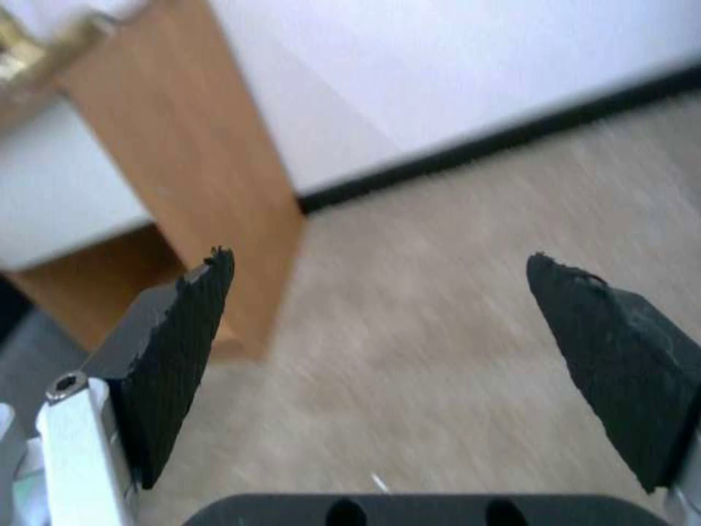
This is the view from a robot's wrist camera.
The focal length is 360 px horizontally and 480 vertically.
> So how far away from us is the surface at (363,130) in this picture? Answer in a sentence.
Along the camera's viewing axis, the surface at (363,130) is 735 millimetres out.
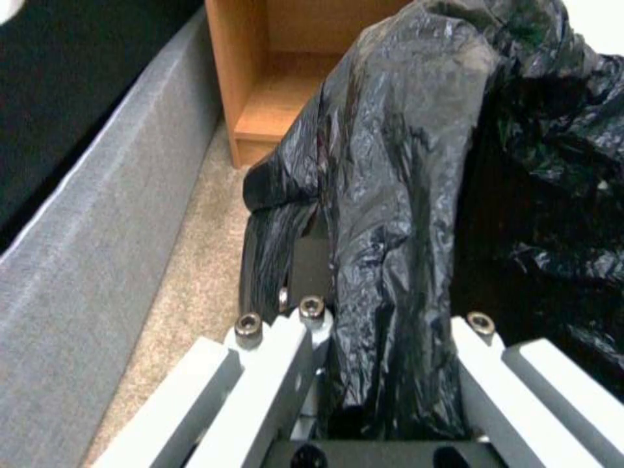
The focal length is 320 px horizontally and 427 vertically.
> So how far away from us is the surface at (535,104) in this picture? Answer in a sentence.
Along the camera's viewing axis, the surface at (535,104) is 137 millimetres out.
